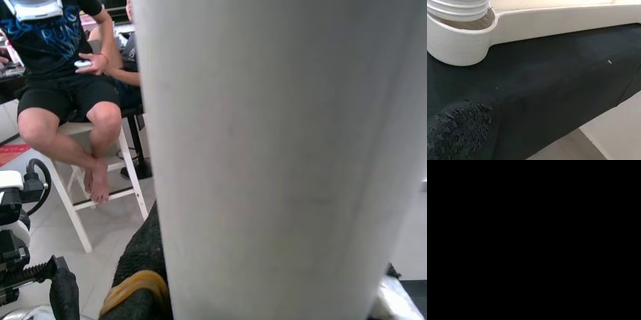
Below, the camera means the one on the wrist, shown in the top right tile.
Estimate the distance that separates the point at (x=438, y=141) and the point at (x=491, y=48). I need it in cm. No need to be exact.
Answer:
They're about 19 centimetres apart.
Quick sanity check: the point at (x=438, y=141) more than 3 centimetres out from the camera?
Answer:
yep
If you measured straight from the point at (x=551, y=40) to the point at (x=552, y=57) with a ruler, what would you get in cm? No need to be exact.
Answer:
Around 3 centimetres, point to point.
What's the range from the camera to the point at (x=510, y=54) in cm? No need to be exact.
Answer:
26 centimetres from the camera.
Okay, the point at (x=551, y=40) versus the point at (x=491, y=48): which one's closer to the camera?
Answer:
It looks like the point at (x=491, y=48) is nearer.
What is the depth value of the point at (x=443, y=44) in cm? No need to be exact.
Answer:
I'd estimate 21 centimetres.
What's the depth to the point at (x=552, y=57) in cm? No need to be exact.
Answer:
The depth is 28 centimetres.
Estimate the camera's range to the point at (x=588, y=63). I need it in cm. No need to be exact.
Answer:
Maybe 30 centimetres.
